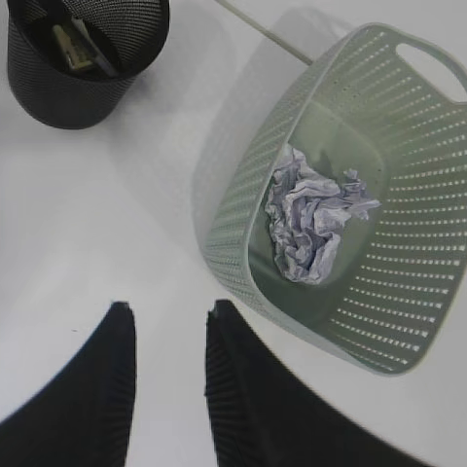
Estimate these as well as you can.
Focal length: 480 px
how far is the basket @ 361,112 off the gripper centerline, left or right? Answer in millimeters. right: 165
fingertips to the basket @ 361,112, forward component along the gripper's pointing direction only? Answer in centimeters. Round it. 30
